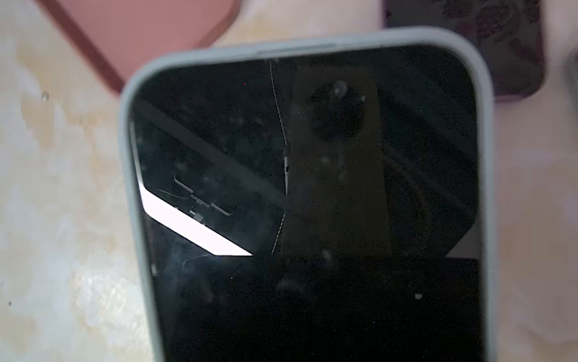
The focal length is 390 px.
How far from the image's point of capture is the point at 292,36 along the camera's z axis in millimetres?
184

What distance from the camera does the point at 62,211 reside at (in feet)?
0.639

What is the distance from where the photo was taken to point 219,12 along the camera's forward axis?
18.8cm

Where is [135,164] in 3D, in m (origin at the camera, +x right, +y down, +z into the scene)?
(-0.030, -0.003, 0.082)

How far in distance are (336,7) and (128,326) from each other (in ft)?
0.551

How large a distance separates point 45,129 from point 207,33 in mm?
88

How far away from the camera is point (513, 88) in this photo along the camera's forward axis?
0.160m

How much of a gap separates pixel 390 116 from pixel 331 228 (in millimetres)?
24

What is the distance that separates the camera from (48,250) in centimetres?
19.4

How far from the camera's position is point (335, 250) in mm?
78

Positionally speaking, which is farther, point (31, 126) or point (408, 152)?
point (31, 126)

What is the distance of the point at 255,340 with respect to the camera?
8.1cm

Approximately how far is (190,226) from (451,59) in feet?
0.197

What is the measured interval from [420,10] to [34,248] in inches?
8.07

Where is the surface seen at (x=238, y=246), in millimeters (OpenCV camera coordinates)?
(-10, 12, 81)

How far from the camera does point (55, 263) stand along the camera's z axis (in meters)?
0.193

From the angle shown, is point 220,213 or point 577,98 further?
point 577,98

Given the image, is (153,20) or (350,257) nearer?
(350,257)

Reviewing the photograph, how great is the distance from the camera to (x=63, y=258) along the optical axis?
0.193 meters

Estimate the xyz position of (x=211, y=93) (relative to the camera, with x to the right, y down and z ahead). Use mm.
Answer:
(-15, -16, 79)

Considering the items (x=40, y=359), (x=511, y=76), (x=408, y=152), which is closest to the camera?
(x=408, y=152)

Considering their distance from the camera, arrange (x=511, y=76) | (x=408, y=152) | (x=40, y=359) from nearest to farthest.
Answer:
1. (x=408, y=152)
2. (x=511, y=76)
3. (x=40, y=359)

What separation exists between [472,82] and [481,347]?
0.049 m
